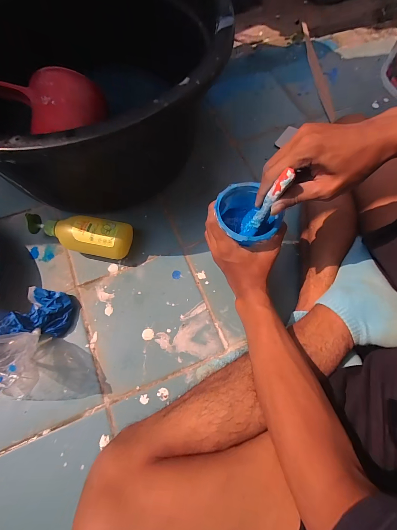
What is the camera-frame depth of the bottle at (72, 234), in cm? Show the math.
Edges: (27, 223), (132, 243)
Actual size parallel to the image plane ≈ 19.4 cm
Size in the image = √((132 - 27)² + (243 - 223)²) = 107 px
Focal length ≈ 260 px
Distance = focal length · actual size / size in the image = 260 · 19.4 / 107 = 47.1 cm
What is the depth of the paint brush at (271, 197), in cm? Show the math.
Edges: (294, 169), (242, 235)
Actual size parallel to the image plane ≈ 10.1 cm
Size in the image = √((294 - 242)² + (235 - 169)²) = 84 px
Distance = focal length · actual size / size in the image = 260 · 10.1 / 84 = 31.3 cm
